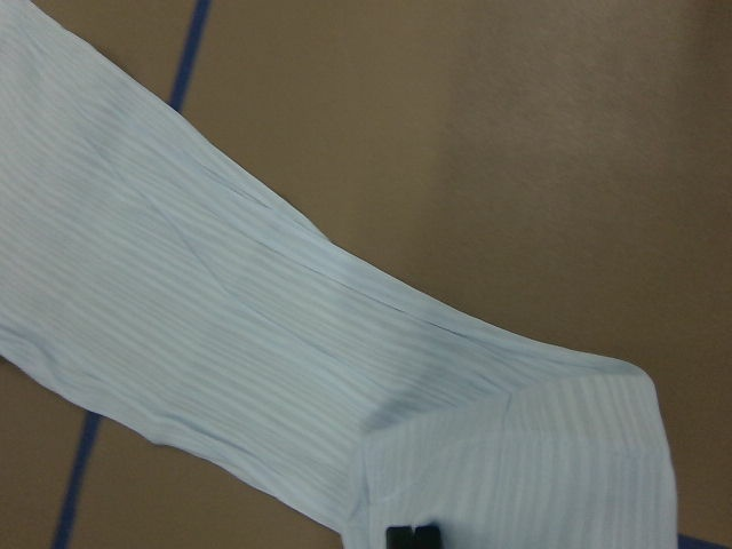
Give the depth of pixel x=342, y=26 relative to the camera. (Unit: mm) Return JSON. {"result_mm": 279}
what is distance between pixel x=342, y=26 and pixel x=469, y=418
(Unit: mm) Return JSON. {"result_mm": 208}
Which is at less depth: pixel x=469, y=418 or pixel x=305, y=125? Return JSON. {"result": "pixel x=469, y=418"}
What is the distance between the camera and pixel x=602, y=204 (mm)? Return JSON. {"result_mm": 240}
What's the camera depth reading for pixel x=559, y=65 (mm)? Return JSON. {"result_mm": 253}
